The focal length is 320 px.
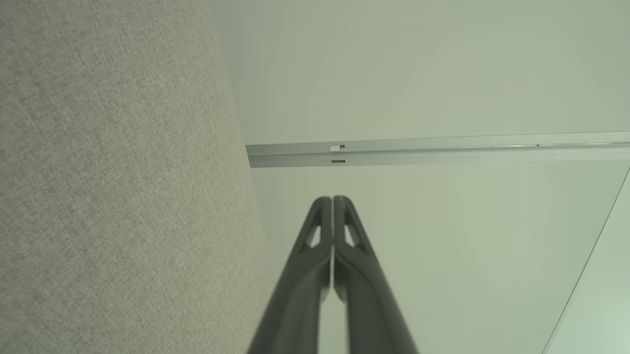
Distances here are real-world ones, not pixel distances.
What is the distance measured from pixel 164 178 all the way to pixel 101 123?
6.6 centimetres

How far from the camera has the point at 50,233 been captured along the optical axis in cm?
14.6

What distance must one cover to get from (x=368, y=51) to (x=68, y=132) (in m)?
0.58

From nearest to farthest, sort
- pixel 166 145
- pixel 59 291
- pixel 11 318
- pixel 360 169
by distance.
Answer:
pixel 11 318 → pixel 59 291 → pixel 166 145 → pixel 360 169

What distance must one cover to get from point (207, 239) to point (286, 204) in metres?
0.57

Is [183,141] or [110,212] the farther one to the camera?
[183,141]

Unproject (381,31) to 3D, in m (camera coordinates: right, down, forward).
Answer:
(0.131, -0.283, 0.620)

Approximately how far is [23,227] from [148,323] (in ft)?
0.36

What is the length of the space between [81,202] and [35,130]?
0.136ft

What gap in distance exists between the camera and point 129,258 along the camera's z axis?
7.74 inches

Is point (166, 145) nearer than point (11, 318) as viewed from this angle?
No

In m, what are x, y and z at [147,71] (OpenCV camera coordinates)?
(-0.116, -0.073, 0.222)

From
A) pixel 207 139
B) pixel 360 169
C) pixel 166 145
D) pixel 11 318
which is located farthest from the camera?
pixel 360 169

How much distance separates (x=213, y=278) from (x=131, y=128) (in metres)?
0.17

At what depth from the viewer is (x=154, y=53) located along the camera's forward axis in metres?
0.23

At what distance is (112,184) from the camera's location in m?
0.19

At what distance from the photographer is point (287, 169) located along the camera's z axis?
81.6cm

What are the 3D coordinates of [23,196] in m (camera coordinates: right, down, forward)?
(-0.127, 0.008, 0.135)

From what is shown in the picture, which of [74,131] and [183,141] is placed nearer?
[74,131]

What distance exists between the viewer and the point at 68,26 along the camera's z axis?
15.9 centimetres

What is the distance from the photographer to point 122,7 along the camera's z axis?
200 millimetres

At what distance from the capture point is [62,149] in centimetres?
15.4

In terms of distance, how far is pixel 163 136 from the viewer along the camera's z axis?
0.24 meters
